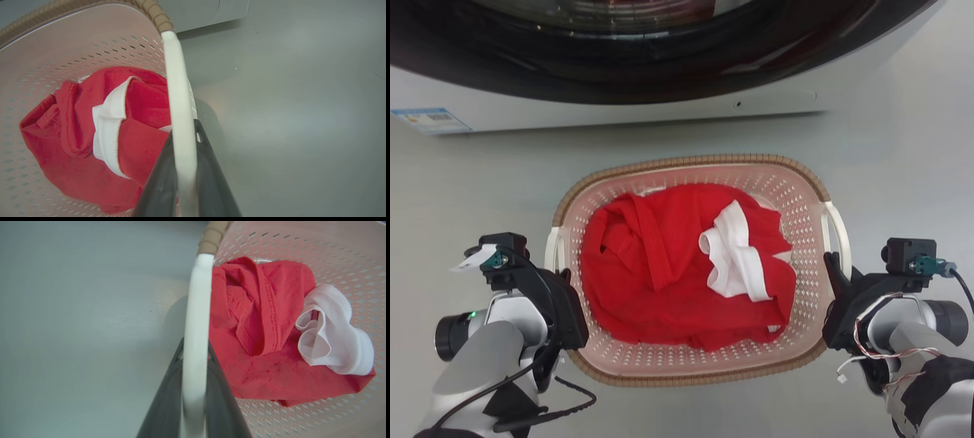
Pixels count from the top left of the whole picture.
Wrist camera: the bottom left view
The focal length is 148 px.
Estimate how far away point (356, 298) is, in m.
0.203
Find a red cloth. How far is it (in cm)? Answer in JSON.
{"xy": [271, 365], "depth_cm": 18.5}
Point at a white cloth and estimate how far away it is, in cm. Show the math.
Location: (335, 347)
Opposite edges: (306, 295), (351, 374)
Span in the image = sqrt((351 - 306)^2 + (374 - 295)^2) = 91 px
True span: about 10.7 cm
Depth = focal length * true span / span in the image = 148 * 10.7 / 91 = 17.4 cm
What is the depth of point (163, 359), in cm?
20.3
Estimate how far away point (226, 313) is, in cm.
15.5
